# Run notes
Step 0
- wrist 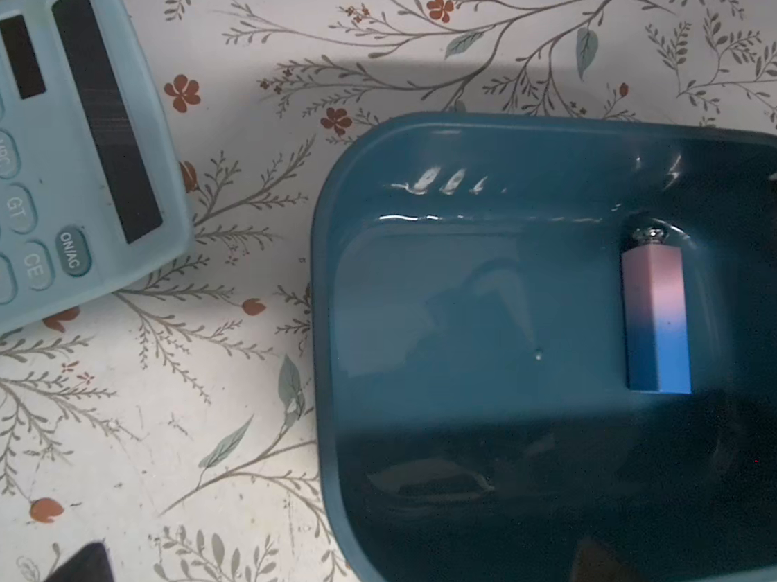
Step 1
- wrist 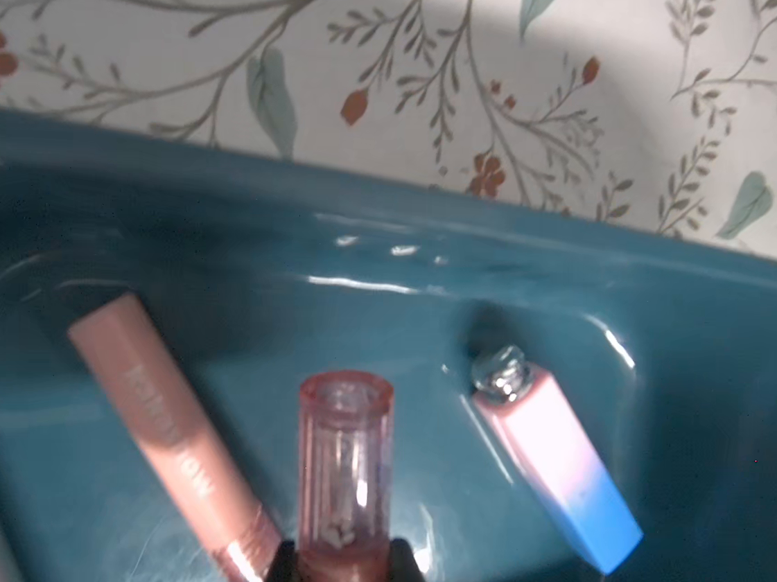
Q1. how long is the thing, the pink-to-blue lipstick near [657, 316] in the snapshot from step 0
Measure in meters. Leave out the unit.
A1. 0.078

